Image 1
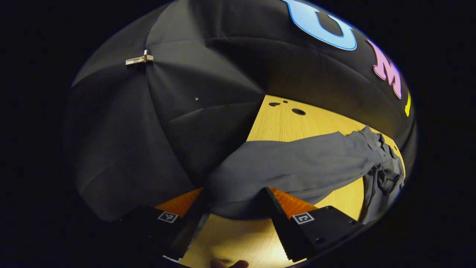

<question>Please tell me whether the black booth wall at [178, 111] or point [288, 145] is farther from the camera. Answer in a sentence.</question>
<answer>Of the two, the black booth wall at [178, 111] and point [288, 145], the farther is the black booth wall at [178, 111].</answer>
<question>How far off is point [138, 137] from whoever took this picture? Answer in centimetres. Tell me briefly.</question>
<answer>The camera sees point [138, 137] at a depth of 27.4 centimeters.</answer>
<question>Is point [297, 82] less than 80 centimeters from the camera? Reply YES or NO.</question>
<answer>YES.</answer>
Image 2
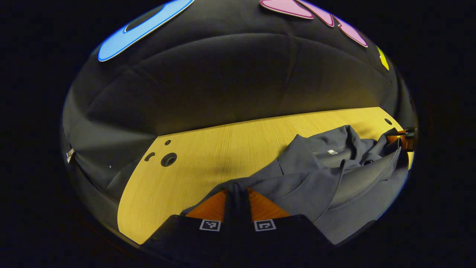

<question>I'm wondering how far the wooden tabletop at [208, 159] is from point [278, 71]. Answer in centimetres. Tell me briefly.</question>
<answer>Point [278, 71] and the wooden tabletop at [208, 159] are 26.0 centimeters apart.</answer>
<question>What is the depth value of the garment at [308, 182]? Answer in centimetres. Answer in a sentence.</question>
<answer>As far as I can tell, the garment at [308, 182] is 14.5 centimeters from the camera.</answer>
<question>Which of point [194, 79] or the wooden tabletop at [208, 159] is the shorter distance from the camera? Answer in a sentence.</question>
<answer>Comparing how far point [194, 79] and the wooden tabletop at [208, 159] are from the camera, the nearer is point [194, 79].</answer>
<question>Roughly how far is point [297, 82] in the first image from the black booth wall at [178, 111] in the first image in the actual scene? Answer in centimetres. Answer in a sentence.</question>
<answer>The estimated distance from the black booth wall at [178, 111] in the first image to point [297, 82] in the first image is 45.5 centimeters.</answer>
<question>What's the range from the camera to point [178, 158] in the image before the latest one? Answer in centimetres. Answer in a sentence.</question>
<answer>The camera sees point [178, 158] in the image before the latest one at a depth of 41.4 centimeters.</answer>
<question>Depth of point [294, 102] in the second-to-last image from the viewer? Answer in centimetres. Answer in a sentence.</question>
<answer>Seen from the camera, point [294, 102] in the second-to-last image lies at a depth of 45.1 centimeters.</answer>
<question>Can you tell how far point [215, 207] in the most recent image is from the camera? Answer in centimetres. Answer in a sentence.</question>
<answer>The camera's distance to point [215, 207] in the most recent image comes out to 9.0 centimeters.</answer>
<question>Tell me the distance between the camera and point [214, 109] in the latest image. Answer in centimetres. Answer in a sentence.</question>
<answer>The range from the camera to point [214, 109] in the latest image is 28.5 centimeters.</answer>
